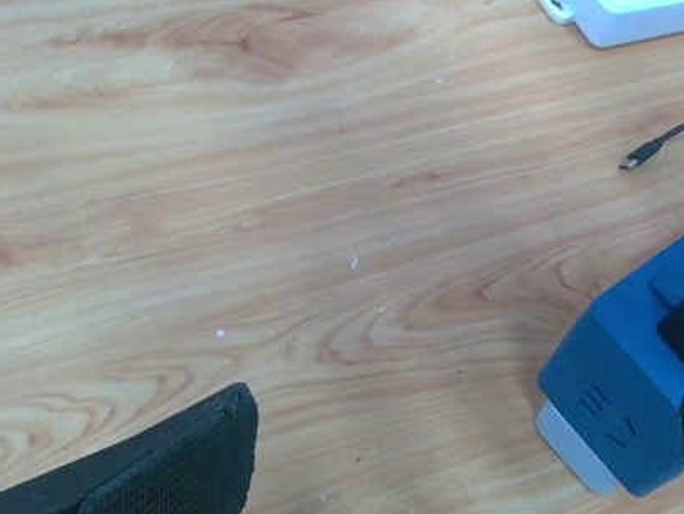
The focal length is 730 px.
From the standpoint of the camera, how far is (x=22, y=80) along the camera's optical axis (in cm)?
36.9

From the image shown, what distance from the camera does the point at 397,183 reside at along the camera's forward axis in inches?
13.82

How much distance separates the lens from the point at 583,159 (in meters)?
0.369

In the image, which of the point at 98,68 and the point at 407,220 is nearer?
the point at 407,220

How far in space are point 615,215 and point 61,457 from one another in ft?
0.863

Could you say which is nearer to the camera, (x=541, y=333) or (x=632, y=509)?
(x=632, y=509)

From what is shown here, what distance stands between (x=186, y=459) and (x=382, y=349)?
18.8 cm

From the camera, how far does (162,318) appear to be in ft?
0.998

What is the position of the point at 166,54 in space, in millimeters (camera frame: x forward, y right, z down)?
(386, -84, -99)

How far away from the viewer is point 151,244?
0.323 m

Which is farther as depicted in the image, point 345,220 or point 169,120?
point 169,120

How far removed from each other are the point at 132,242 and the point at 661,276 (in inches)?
8.41

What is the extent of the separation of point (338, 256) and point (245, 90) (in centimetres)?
10.5

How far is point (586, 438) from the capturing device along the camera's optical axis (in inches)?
9.70

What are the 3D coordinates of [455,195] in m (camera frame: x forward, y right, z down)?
(0.350, 0.055, -0.030)

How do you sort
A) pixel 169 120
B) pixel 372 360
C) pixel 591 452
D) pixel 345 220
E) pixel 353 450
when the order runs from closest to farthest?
1. pixel 591 452
2. pixel 353 450
3. pixel 372 360
4. pixel 345 220
5. pixel 169 120

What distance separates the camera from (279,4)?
0.414 m

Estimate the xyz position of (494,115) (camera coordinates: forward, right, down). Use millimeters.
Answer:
(381, 80, -74)

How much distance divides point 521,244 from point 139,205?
17.0 cm

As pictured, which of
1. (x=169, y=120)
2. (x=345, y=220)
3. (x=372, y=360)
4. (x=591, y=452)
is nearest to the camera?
(x=591, y=452)

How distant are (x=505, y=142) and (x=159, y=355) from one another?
0.647 feet

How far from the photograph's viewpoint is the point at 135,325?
0.302m

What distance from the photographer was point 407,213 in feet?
1.121
